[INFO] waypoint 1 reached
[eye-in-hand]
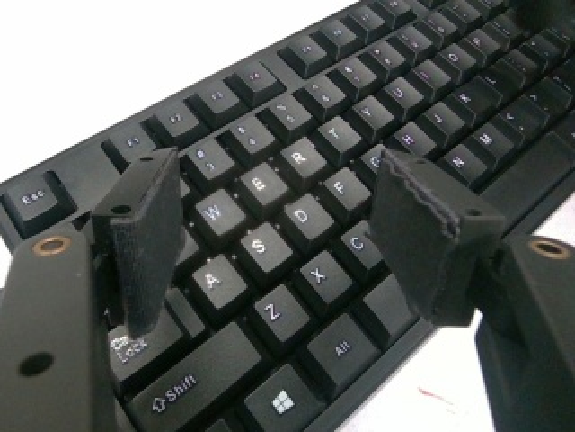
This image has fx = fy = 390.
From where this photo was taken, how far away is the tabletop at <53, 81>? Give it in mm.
164 mm.
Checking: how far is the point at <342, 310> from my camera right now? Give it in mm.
128 mm.
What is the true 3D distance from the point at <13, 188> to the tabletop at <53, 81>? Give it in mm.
68 mm.
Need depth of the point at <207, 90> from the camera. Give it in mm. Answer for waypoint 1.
150 mm.
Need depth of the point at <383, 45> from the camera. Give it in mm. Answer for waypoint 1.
177 mm.
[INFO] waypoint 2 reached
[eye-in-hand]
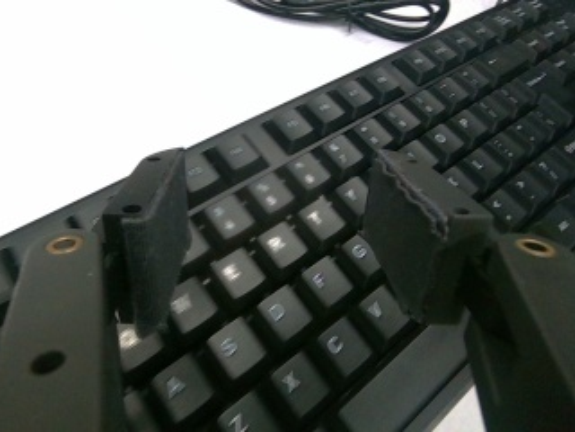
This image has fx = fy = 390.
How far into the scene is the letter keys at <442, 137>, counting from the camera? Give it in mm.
179 mm.
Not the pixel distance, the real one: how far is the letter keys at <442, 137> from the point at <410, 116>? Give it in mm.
17 mm.
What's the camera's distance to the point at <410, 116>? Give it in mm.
181 mm.
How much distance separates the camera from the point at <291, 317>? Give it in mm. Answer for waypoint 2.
124 mm.
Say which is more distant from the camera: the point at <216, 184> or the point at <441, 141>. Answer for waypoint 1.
The point at <441, 141>.
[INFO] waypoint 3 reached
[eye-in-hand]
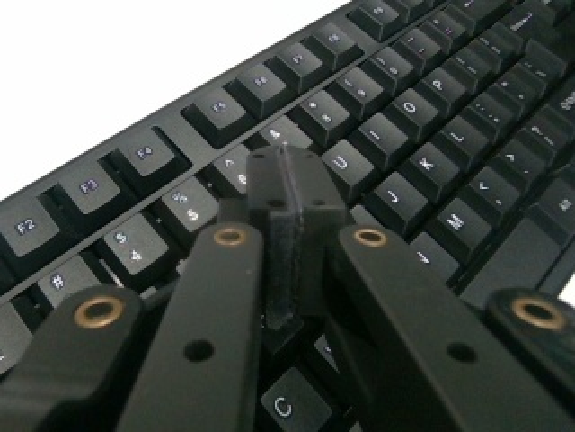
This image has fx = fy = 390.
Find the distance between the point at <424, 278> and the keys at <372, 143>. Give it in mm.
74 mm.
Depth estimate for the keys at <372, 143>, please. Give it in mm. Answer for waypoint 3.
131 mm.
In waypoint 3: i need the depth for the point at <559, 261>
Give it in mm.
132 mm.
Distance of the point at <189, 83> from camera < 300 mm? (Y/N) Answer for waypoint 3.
Y.
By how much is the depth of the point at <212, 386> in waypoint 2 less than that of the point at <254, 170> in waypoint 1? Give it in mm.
28 mm.
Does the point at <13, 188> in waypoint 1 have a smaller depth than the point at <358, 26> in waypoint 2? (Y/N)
Y.
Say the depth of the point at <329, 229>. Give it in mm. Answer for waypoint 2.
143 mm.
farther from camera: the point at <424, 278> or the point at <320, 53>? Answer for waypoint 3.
The point at <320, 53>.
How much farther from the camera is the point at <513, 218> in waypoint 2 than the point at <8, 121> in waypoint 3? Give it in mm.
35 mm.
